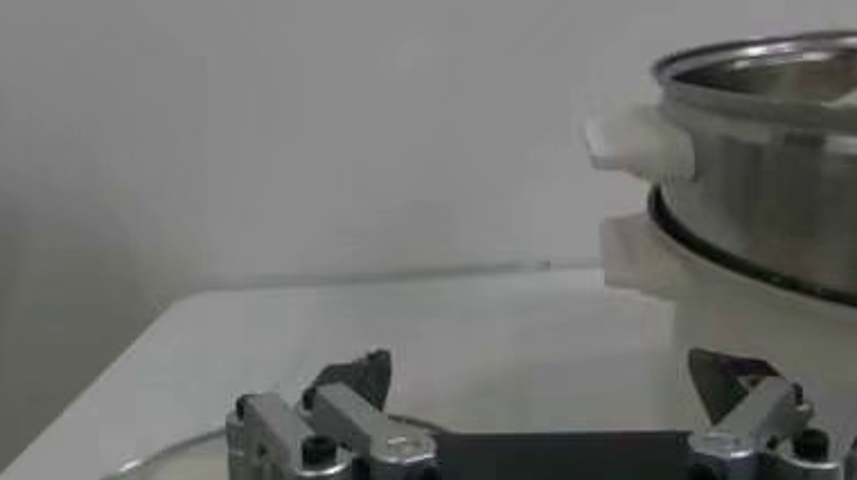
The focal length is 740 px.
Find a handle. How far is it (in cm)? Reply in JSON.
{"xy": [639, 147], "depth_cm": 33.2}
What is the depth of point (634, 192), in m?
0.688
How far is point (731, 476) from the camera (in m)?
0.151
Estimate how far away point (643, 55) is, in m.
0.654
